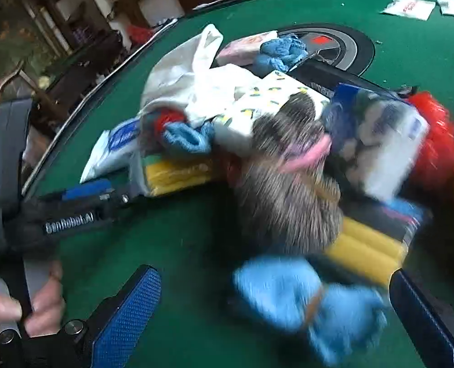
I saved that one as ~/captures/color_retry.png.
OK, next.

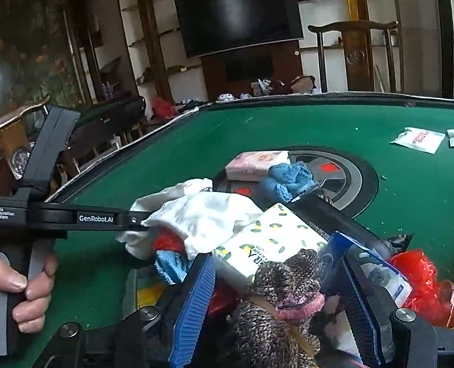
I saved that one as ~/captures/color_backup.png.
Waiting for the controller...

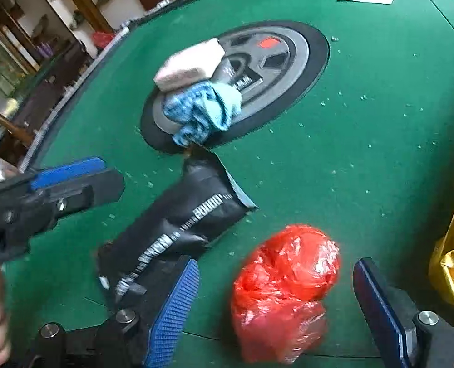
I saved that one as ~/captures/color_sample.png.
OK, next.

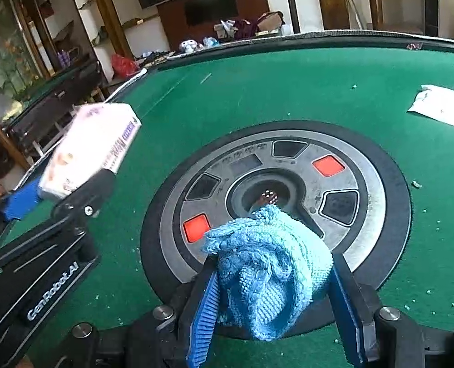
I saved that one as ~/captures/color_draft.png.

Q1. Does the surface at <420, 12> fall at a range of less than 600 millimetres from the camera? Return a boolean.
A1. False

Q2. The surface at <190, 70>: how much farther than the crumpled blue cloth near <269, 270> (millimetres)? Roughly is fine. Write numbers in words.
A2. Four hundred seventy-six millimetres

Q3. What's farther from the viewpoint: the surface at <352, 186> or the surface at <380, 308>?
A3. The surface at <352, 186>

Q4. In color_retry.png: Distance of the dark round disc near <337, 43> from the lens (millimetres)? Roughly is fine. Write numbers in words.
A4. Three hundred twenty-one millimetres

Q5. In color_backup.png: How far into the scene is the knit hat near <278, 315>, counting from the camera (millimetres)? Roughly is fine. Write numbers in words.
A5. One hundred twenty-four millimetres

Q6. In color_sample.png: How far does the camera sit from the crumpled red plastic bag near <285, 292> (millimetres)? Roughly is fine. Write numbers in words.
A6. One hundred eighteen millimetres

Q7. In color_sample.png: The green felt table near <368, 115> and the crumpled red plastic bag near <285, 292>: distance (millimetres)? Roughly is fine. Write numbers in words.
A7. One hundred forty-three millimetres

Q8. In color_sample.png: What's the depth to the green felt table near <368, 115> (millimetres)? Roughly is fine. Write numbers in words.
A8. One hundred eighty-four millimetres

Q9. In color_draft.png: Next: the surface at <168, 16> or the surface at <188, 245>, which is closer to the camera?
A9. The surface at <188, 245>

